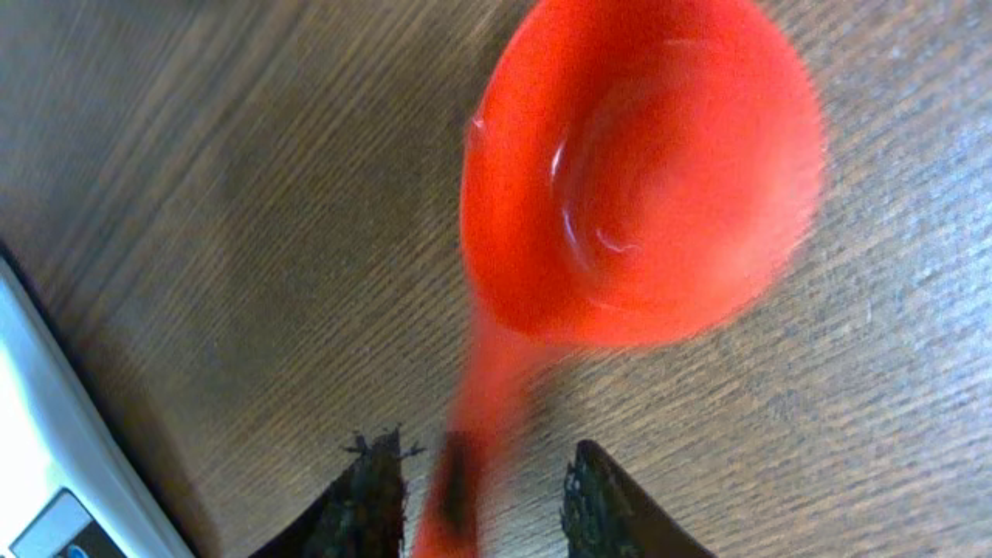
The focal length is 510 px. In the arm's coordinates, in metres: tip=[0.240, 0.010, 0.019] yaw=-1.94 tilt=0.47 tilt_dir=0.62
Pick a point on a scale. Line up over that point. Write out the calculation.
Scale: at (81, 512)
Going straight down, the gripper lands at: (539, 403)
Offset right in the image ~ -0.161 m
Offset up in the image ~ -0.062 m
Image right, in the arm's axes = (cos(yaw), sin(yaw)) = (cos(-1.94), sin(-1.94)) = (-0.361, -0.933)
Image up, in the arm's axes = (-sin(yaw), cos(yaw)) = (0.933, -0.361)
Move = offset right * image right + offset up * image up = -0.161 * (-0.361, -0.933) + (-0.062) * (0.933, -0.361) = (0.000, 0.173) m
Goal = tip + move = (0.240, 0.010) + (0.000, 0.173) = (0.240, 0.183) m
Length of the move = sqrt(0.000**2 + 0.173**2) = 0.173 m
Lined up before moving (within 0.02 m)? 0.173 >= 0.02, so no
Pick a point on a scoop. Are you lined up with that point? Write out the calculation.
Scoop: at (642, 179)
Going straight down, the gripper lands at: (539, 403)
Offset right in the image ~ 0.022 m
Offset up in the image ~ 0.052 m
Image right, in the arm's axes = (cos(yaw), sin(yaw)) = (cos(-1.94), sin(-1.94)) = (-0.361, -0.933)
Image up, in the arm's axes = (-sin(yaw), cos(yaw)) = (0.933, -0.361)
Move = offset right * image right + offset up * image up = 0.022 * (-0.361, -0.933) + 0.052 * (0.933, -0.361) = (0.041, -0.039) m
Goal = tip + move = (0.240, 0.010) + (0.041, -0.039) = (0.281, -0.029) m
Length of the move = sqrt(0.041**2 + (-0.039)**2) = 0.057 m
Lined up (within 0.02 m)? 0.057 >= 0.02, so no
